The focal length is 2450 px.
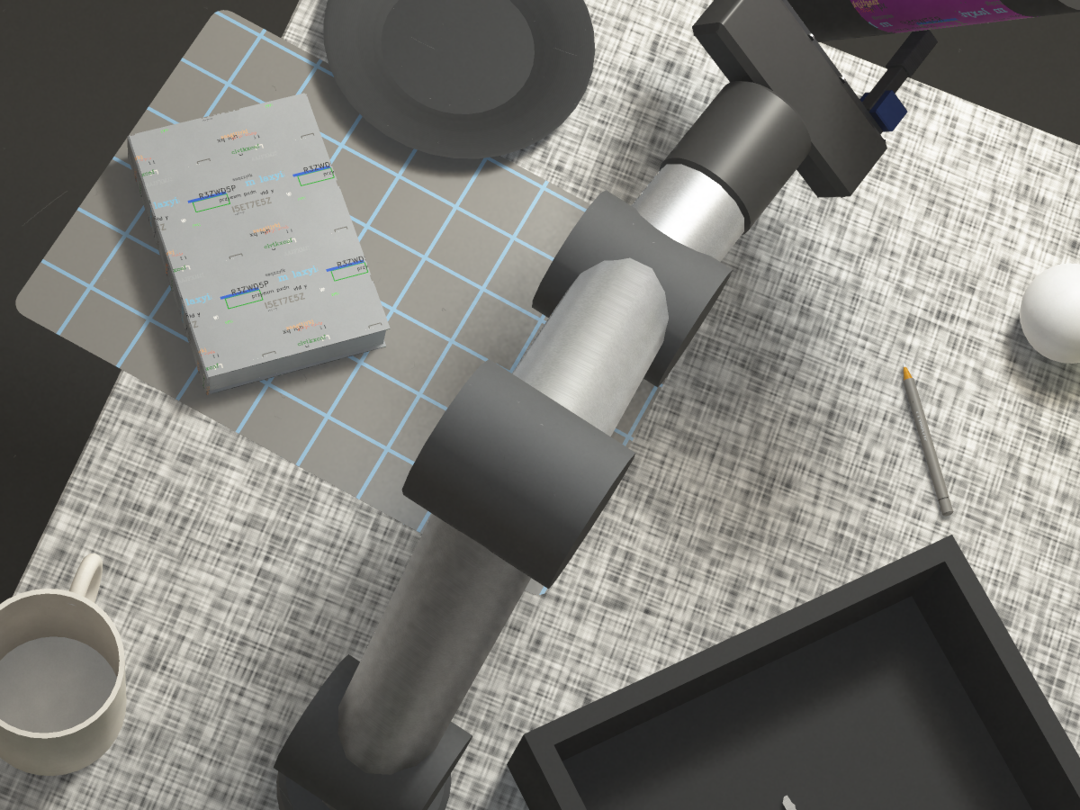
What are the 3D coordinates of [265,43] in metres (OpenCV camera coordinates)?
(-0.185, -0.245, 1.657)

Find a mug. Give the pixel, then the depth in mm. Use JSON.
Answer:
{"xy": [59, 677], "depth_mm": 1472}

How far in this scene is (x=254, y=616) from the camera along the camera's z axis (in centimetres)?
150.8

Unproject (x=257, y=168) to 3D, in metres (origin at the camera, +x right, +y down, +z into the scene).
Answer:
(-0.183, -0.153, 1.588)

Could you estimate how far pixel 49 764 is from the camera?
1427 millimetres

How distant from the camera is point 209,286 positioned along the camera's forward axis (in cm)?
155.2

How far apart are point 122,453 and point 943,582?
51.9cm

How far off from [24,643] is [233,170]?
0.334 m

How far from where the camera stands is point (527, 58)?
1.677m

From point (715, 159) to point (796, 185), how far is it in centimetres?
30.6

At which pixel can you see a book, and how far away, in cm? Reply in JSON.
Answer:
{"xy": [256, 243], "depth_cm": 156.8}

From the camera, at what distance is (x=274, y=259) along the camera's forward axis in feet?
5.137

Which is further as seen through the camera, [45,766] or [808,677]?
[808,677]

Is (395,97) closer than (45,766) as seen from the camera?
No

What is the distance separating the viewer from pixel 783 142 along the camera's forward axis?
54.92 inches

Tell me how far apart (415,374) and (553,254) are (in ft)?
0.424

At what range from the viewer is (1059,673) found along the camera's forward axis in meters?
1.571

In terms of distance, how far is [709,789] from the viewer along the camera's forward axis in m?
1.506

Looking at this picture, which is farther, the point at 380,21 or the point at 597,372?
the point at 380,21
